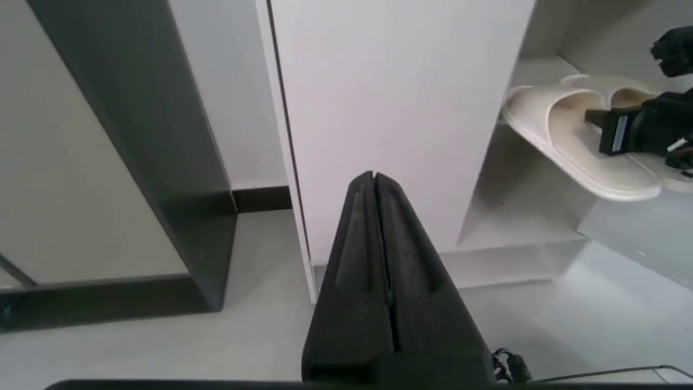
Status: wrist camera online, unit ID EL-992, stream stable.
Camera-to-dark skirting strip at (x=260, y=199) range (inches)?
39.8 inches.
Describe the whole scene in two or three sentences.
A white cabinet with open shelving on its right side stands on a pale floor, with a dark grey framed unit to the left. Cream slippers are at the right, with a black mechanical device touching them. Black gripper fingers point into the view from the bottom centre.
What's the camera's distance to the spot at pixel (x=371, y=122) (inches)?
19.4 inches.
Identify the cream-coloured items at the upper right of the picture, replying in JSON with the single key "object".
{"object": "slippers"}
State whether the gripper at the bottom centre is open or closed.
Closed.
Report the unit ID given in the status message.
The unit ID is EL-992.
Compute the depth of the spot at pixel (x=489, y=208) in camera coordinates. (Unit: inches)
30.8 inches.
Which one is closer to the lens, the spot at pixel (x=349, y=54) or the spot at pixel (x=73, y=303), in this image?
The spot at pixel (x=349, y=54).
